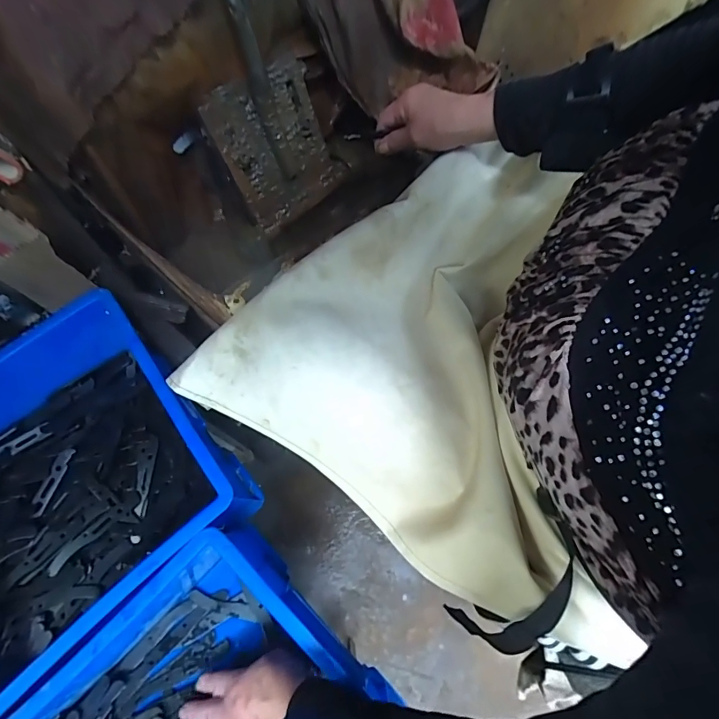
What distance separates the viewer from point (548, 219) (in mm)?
475

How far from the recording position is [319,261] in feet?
1.344

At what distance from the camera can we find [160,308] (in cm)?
53.5

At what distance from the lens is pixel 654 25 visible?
1053 mm

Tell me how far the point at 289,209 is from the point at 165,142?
172 millimetres

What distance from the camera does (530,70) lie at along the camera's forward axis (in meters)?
1.358

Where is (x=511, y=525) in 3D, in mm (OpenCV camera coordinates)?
(111, 121, 303)

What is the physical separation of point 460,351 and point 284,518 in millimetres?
868

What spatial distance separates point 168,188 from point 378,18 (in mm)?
348

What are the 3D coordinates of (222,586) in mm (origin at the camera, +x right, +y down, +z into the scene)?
(-160, 266, 486)

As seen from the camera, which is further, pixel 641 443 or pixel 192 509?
pixel 192 509

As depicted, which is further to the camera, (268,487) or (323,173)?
(268,487)

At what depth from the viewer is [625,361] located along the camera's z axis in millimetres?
173

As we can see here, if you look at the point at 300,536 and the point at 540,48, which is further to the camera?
the point at 540,48

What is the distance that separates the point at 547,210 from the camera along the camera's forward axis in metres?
0.473

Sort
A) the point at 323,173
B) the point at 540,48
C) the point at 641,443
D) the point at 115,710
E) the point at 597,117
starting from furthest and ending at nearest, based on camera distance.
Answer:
the point at 540,48 → the point at 323,173 → the point at 115,710 → the point at 597,117 → the point at 641,443

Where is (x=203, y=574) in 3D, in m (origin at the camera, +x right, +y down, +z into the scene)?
(-0.182, 0.251, 0.483)

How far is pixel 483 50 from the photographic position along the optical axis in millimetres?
1395

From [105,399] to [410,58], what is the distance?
24.26 inches

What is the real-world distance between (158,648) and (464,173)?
0.637 meters

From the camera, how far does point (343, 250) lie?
421mm

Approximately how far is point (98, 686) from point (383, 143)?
2.210 feet

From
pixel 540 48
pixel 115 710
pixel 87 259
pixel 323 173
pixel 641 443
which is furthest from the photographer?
pixel 540 48
